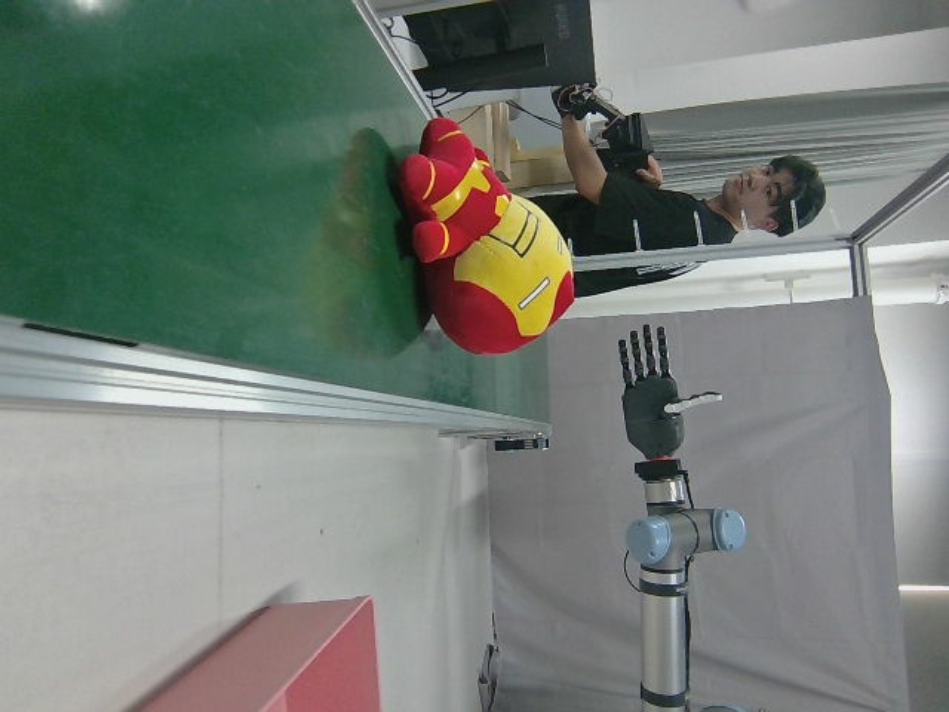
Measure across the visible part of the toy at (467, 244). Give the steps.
Physical size ≈ 10.4 cm
Opposite edges: (425, 287), (518, 195)
Size in pixels = √((518 − 425)² + (287 − 195)²) = 131 px
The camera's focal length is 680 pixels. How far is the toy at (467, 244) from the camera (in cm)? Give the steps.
Distance from the camera = focal length × physical size / size in pixels = 680 × 10.4 / 131 = 54.0 cm
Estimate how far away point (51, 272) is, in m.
0.188
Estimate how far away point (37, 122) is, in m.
0.186
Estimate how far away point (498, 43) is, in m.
1.212
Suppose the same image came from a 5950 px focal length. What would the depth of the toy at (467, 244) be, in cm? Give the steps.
Distance from the camera = focal length × physical size / size in pixels = 5950 × 10.4 / 131 = 472.4 cm
